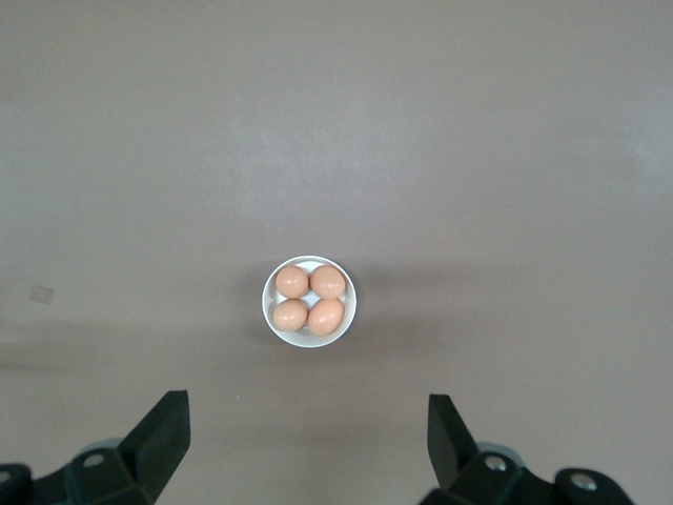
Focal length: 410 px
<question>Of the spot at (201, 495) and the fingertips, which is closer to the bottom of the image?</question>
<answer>The spot at (201, 495)</answer>
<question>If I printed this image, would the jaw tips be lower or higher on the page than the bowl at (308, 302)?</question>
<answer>Lower</answer>
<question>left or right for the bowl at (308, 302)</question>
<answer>Left</answer>
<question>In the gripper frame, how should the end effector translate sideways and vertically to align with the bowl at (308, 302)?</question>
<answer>Left: 27 mm, down: 49 mm</answer>
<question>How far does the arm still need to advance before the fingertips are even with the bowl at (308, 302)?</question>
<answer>~381 mm</answer>
